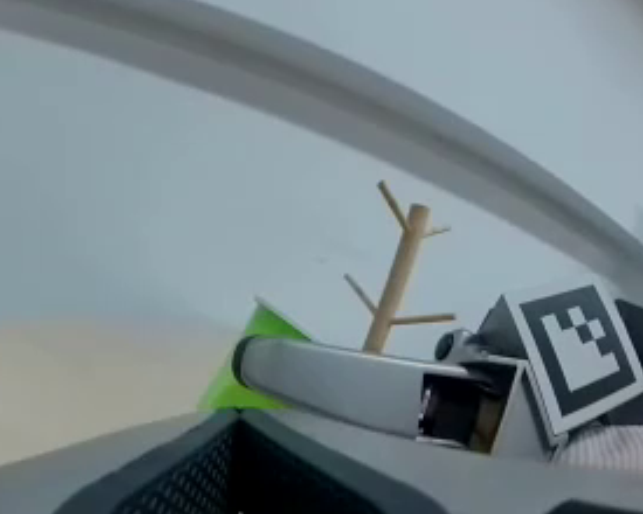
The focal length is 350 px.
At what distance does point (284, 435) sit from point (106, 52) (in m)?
1.044

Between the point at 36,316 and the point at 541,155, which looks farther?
the point at 541,155

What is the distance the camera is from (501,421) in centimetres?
13.5

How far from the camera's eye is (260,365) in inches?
5.78

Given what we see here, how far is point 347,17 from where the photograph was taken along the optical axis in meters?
0.787

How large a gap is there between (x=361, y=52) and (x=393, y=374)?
0.865 m

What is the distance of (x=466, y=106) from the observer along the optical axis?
3.022 ft

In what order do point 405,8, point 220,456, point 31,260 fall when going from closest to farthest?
point 220,456 → point 31,260 → point 405,8

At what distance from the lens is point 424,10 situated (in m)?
0.856

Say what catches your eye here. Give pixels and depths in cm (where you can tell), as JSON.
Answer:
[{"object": "mug tree", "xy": [398, 262], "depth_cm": 37.8}, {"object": "green cup", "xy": [267, 328]}]

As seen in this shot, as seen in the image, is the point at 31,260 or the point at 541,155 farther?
the point at 541,155

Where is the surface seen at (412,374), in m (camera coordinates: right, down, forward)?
(0.039, 0.049, 0.147)

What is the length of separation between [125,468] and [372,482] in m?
0.054

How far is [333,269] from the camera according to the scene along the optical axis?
100.9 centimetres

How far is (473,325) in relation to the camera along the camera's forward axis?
47.30 inches

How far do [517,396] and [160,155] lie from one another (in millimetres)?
901

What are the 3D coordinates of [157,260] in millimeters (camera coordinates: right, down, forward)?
(-421, 13, 845)

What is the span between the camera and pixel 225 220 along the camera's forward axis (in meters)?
0.896
